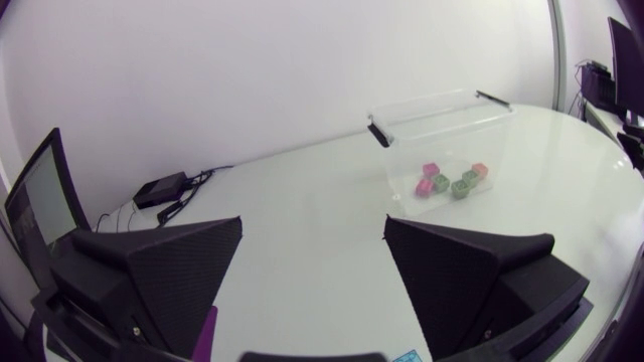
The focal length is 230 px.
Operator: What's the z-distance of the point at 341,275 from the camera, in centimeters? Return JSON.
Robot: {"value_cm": 33.9}
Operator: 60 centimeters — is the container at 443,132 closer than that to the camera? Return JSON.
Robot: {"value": true}
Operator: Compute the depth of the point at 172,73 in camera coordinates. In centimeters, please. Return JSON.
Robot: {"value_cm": 62.3}
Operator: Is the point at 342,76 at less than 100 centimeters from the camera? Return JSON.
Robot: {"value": true}
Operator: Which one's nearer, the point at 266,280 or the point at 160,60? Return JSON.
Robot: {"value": "point at 266,280"}
